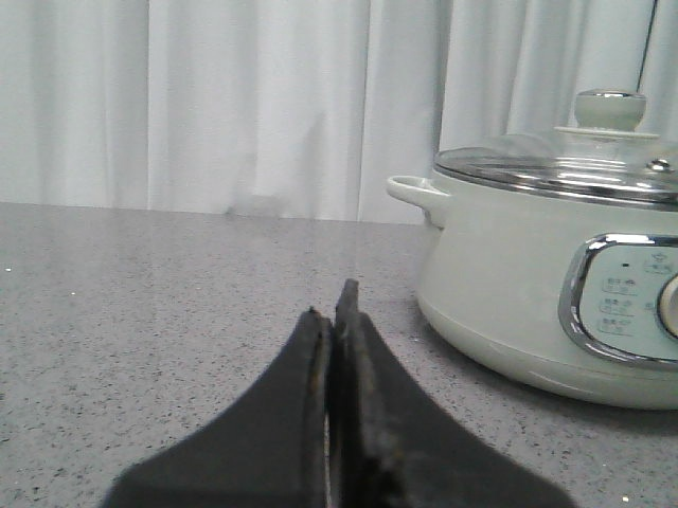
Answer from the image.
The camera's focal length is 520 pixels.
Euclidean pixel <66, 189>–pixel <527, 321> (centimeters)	69.2
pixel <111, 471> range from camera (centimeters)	24.9
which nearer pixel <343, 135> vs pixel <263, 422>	pixel <263, 422>
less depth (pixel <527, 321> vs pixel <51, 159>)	pixel <527, 321>
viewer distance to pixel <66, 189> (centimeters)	76.5
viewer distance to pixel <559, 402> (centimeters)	33.0
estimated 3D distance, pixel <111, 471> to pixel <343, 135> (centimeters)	58.6
